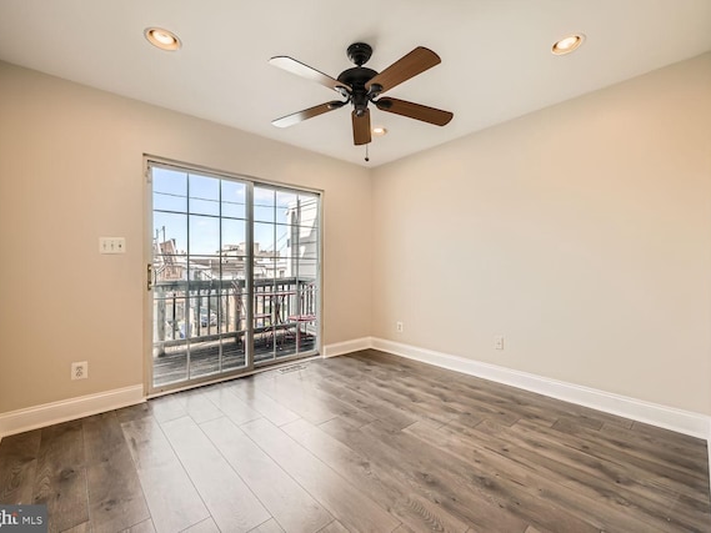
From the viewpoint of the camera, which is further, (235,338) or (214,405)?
(235,338)

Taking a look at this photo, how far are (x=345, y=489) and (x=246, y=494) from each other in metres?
0.48

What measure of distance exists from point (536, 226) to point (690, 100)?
3.99ft

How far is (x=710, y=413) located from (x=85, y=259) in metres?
4.46

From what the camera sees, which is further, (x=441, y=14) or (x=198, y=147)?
(x=198, y=147)

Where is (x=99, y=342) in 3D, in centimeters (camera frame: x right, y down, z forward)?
(-197, 59, 250)

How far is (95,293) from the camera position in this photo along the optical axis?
2.49 meters

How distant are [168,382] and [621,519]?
320 cm

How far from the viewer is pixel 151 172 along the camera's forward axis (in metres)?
2.79

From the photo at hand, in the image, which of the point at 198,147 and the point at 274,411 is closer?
the point at 274,411

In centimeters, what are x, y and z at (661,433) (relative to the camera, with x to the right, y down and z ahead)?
(204, 111, 209)

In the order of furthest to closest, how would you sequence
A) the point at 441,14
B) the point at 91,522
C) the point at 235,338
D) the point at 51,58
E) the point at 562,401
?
the point at 235,338, the point at 562,401, the point at 51,58, the point at 441,14, the point at 91,522

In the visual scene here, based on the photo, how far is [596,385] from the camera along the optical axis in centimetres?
248

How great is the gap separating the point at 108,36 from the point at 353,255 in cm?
295

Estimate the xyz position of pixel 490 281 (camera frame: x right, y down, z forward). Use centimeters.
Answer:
(134, 15, 314)

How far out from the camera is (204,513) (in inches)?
57.2

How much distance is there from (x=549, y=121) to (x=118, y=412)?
4219mm

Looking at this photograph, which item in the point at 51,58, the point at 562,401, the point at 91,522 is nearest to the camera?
the point at 91,522

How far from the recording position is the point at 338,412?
2.44m

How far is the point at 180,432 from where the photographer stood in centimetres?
216

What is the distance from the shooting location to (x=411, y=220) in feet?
12.8

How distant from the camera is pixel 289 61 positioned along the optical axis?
1659 mm

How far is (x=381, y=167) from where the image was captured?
4.29 m
